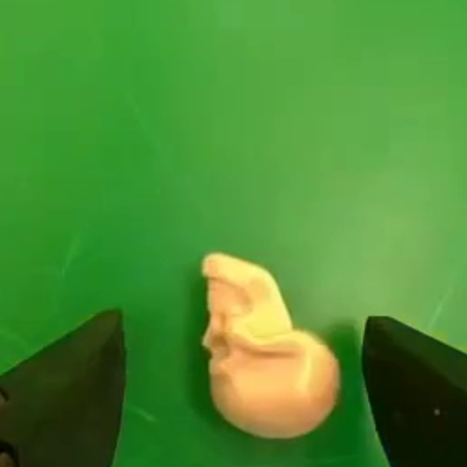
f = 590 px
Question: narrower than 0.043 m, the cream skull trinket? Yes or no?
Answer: yes

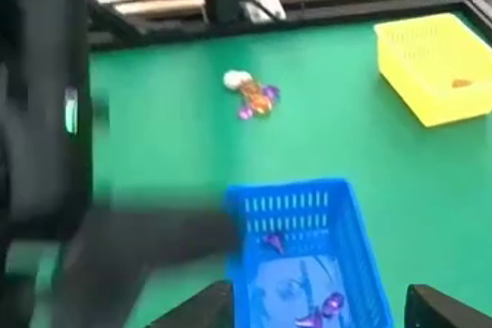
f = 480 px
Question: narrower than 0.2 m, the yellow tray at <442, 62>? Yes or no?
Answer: yes

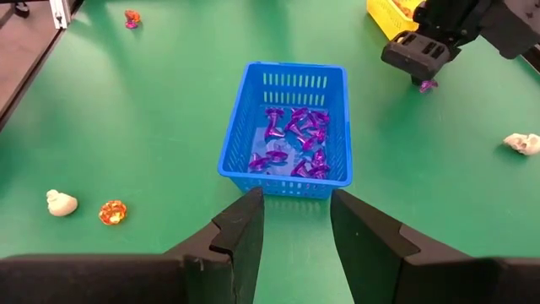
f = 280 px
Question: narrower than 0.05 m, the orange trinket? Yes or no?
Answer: yes

